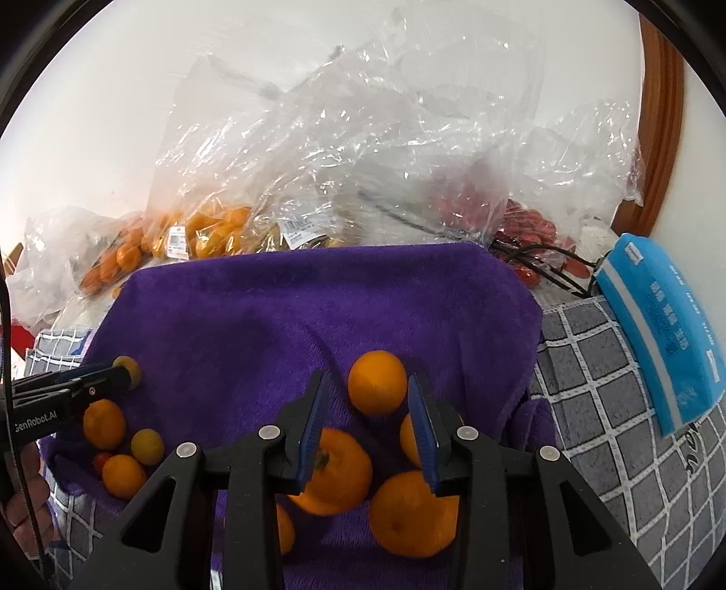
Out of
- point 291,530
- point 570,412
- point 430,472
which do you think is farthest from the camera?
point 570,412

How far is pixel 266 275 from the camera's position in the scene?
208mm

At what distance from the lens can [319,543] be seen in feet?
0.332

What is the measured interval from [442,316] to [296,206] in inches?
5.85

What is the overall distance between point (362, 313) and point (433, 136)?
0.132 m

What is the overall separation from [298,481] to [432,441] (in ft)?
0.130

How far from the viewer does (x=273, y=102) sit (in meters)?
0.211

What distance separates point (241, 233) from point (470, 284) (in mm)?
216

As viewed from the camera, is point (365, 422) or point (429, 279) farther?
point (429, 279)

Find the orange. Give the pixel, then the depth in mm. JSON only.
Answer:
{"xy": [378, 382], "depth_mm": 138}

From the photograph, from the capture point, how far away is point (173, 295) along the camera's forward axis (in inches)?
8.24

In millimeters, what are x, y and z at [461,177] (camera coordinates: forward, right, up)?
(174, 65, 93)

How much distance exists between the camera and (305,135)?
0.202 m

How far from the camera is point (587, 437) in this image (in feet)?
0.397

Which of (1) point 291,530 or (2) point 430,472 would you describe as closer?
(2) point 430,472

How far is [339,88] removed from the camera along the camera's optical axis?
6.52 inches

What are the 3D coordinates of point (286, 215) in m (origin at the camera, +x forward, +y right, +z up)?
(0.228, -0.072, 0.082)

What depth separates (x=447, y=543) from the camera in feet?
0.269
